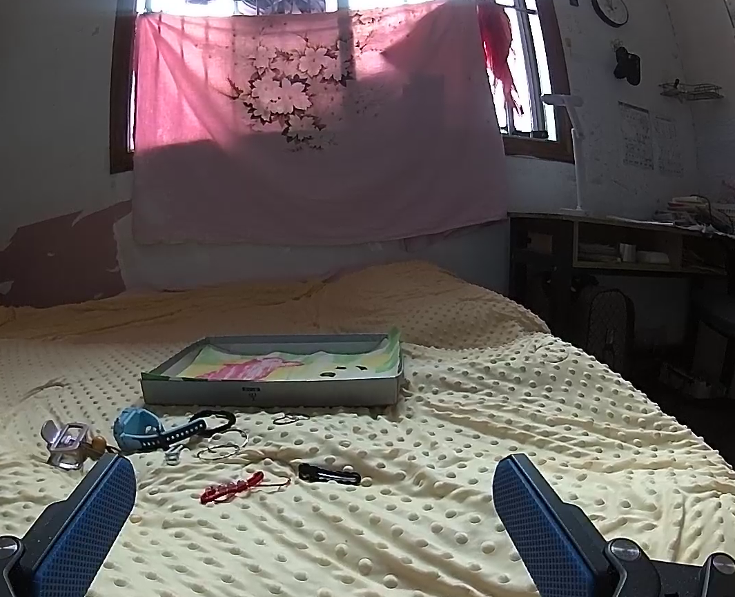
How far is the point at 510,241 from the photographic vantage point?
1476mm

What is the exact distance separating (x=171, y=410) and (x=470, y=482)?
14.88 inches

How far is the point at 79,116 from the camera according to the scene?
126.9cm

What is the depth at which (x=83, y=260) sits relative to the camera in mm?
1377

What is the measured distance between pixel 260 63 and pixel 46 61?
3.139 feet

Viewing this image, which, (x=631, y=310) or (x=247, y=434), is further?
(x=631, y=310)

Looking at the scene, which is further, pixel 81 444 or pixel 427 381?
pixel 427 381

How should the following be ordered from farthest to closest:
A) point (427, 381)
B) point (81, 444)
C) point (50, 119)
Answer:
point (50, 119) > point (427, 381) > point (81, 444)

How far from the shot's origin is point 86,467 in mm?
351

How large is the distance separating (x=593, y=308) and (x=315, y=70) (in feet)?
3.923

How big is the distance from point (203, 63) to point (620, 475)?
1.658m

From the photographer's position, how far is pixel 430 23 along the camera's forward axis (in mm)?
1360

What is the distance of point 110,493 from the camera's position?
0.268ft

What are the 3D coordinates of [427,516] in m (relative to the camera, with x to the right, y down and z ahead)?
(0.050, 0.164, 0.292)

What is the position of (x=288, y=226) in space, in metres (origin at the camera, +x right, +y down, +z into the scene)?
(-0.264, -0.247, 1.420)

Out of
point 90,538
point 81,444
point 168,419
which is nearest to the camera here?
point 90,538

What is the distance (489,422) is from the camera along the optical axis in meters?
0.440

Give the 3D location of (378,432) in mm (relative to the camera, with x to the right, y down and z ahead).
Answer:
(13, 139, 430)

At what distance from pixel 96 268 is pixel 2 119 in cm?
88.2

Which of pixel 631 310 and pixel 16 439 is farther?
pixel 631 310

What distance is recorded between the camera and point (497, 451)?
398mm

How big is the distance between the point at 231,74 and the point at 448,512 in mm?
1531

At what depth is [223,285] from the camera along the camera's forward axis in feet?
4.689
